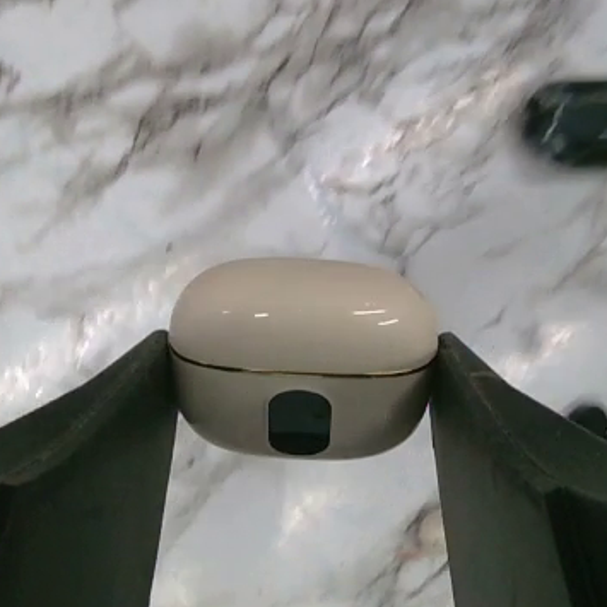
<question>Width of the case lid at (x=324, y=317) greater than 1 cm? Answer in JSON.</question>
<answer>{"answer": true}</answer>
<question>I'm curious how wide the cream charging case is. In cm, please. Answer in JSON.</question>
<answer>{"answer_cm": 5.0}</answer>
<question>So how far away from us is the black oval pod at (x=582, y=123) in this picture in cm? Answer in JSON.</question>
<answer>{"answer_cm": 28.2}</answer>
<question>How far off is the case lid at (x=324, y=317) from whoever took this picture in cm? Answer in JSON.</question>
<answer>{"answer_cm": 12.4}</answer>
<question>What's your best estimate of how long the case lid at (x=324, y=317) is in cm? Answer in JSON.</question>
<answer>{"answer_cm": 5.1}</answer>
